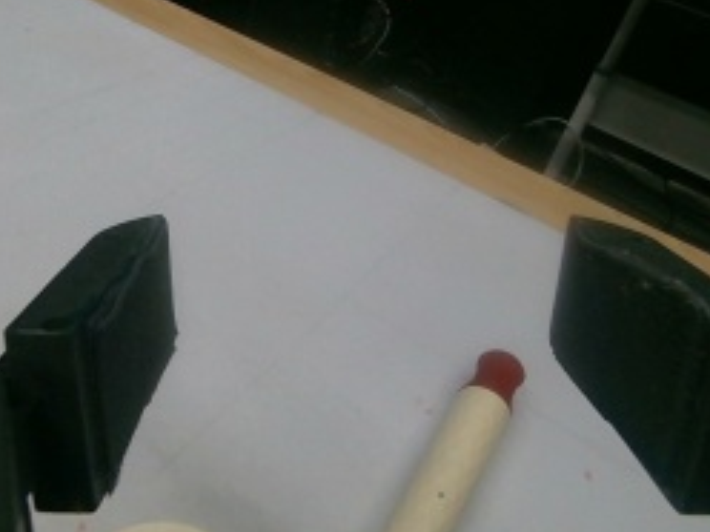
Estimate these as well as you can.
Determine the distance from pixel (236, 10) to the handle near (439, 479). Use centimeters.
158.2
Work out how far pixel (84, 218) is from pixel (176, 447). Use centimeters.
14.6
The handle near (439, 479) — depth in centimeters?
24.3
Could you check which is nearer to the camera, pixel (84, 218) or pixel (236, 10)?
pixel (84, 218)
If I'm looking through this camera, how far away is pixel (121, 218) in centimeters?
32.7
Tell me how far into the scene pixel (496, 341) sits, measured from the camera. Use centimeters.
32.3
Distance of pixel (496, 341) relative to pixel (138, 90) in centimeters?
30.0
